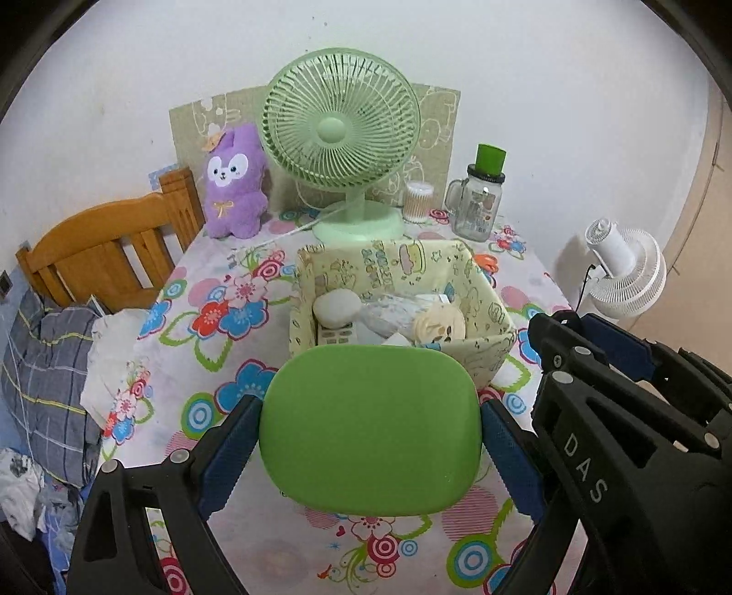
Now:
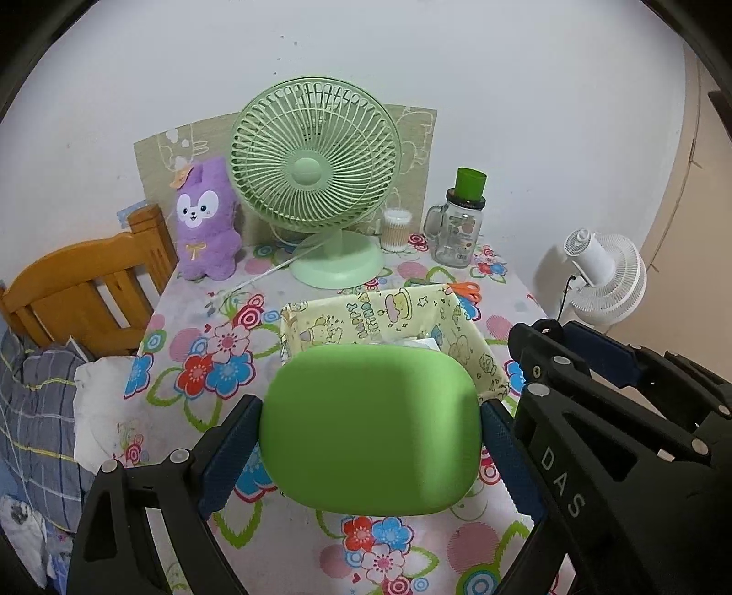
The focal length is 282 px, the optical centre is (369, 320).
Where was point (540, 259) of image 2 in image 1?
[561, 248]
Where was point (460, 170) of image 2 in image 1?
[480, 146]
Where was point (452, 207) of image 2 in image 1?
[472, 180]
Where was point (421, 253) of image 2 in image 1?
[442, 225]
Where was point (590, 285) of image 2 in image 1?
[609, 276]
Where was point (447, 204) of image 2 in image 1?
[468, 178]
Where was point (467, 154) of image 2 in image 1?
[490, 133]
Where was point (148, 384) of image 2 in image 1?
[163, 326]
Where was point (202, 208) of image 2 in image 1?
[232, 169]
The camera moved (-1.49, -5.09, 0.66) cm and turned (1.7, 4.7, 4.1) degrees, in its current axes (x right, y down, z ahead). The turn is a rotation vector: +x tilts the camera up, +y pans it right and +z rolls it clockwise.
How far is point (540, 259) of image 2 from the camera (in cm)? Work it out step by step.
In image 1: (561, 248)
Lens distortion: too large to triangulate
Estimated depth ~ 76.5 cm
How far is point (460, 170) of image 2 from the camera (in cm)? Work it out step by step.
In image 1: (480, 146)
Lens distortion: too large to triangulate
Estimated depth ~ 41.7 cm
